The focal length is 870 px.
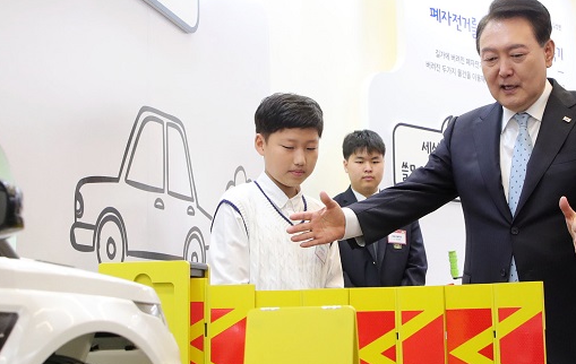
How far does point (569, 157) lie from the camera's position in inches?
83.2

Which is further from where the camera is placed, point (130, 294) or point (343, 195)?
point (343, 195)

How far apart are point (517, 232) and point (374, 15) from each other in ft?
9.93

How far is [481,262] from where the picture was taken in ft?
7.04

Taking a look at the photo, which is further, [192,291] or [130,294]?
[192,291]

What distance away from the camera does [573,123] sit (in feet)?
7.08

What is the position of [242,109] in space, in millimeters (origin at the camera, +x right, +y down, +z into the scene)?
(-207, -336, 4053)

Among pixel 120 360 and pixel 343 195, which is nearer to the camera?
pixel 120 360

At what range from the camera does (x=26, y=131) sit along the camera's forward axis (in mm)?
2319

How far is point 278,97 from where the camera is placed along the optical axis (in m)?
2.72

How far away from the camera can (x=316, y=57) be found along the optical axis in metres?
4.73

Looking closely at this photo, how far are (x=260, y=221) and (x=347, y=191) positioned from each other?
142 cm

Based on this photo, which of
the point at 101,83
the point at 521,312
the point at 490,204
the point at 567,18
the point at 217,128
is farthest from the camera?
the point at 567,18

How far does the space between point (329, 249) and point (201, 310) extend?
85 cm

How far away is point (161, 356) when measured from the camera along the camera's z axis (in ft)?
3.82

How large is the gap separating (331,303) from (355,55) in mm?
3166

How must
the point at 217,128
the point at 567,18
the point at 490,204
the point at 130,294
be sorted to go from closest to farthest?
the point at 130,294 < the point at 490,204 < the point at 217,128 < the point at 567,18

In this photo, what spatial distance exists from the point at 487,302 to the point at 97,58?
1536 millimetres

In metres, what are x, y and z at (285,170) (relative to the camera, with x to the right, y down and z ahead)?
(-0.01, -0.04, 2.67)

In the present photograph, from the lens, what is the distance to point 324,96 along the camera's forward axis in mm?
4710

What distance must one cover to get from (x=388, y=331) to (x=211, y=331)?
1.26ft

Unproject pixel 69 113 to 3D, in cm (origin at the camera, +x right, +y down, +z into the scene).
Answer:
(-62, -19, 254)

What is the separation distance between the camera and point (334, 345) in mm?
1173
